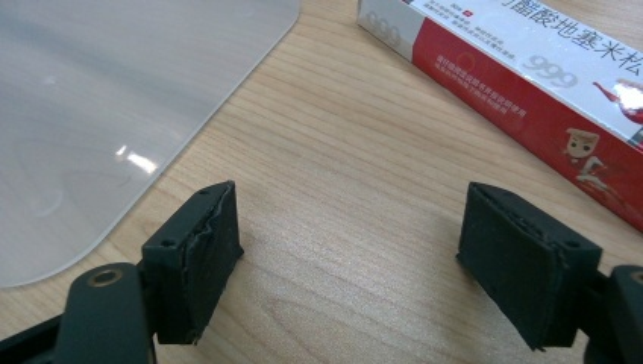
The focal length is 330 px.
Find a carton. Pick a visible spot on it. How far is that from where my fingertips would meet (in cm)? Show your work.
Where the fingertips would meet: at (346, 207), depth ≈ 11.2 cm
Carton: at (531, 83), depth ≈ 11.1 cm
Ahead = object depth − fingertip depth = 11.1 − 11.2 = -0.1 cm
Right of the fingertips ≈ 6.3 cm
Down from the fingertips ≈ -4.2 cm
Distance = √(ahead² + right² + down²) = √((-0.1)² + 6.3² + (-4.2)²) = 7.6 cm
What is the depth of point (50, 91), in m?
0.140
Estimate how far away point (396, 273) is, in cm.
10.3
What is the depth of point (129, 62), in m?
0.149
